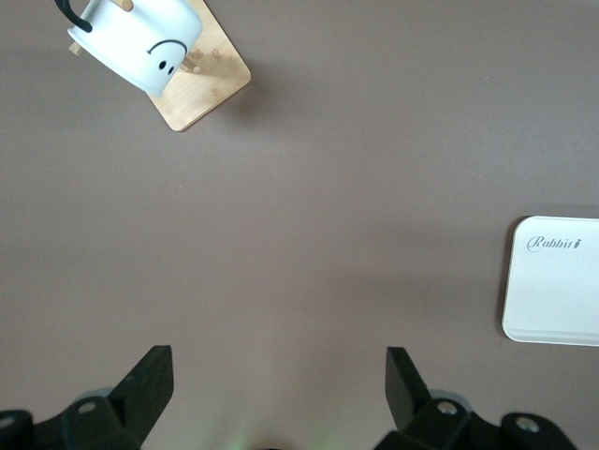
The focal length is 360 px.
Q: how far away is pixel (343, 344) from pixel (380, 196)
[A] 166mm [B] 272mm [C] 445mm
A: [B]
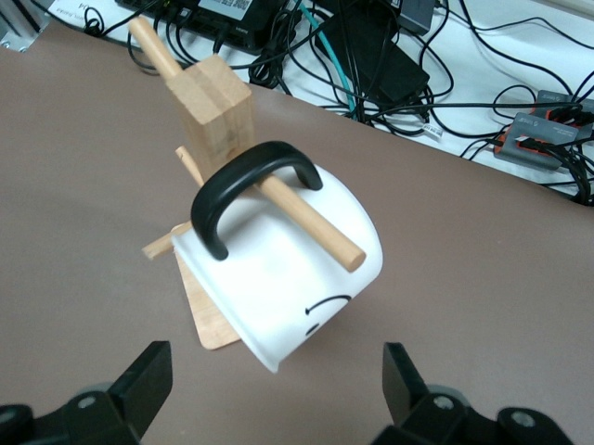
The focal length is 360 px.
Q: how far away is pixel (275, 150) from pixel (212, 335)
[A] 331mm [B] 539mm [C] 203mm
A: [A]
